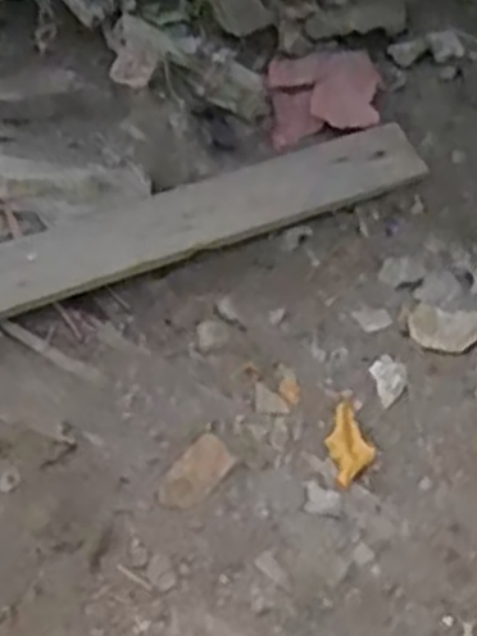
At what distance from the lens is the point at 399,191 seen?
1.09m

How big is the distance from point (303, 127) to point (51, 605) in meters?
0.62

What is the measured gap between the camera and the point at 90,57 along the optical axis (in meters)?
1.19

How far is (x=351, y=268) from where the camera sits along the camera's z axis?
3.437ft

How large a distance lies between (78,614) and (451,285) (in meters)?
0.49

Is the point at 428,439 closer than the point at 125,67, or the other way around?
the point at 428,439

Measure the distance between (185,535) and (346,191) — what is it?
433 millimetres

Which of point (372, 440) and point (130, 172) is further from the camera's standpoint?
point (130, 172)

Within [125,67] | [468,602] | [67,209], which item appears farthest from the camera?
[125,67]

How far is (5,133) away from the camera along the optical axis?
118.1 cm

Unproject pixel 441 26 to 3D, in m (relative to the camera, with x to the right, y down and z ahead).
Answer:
(0.247, -0.355, 1.205)

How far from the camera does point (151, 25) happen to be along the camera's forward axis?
1.21m

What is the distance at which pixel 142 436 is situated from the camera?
36.60 inches

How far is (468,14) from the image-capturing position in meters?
1.22

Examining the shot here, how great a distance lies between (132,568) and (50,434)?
161 millimetres

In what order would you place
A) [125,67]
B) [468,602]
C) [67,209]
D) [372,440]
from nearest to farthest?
[468,602], [372,440], [67,209], [125,67]

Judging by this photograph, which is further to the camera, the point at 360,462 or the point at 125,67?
the point at 125,67

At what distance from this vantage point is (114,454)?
92.0 centimetres

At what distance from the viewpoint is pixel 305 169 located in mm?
1103

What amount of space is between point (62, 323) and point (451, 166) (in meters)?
0.47

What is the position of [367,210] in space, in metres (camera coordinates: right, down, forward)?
(0.141, -0.118, 1.083)

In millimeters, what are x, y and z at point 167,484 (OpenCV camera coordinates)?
(-65, 151, 891)

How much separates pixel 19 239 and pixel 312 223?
0.32 meters
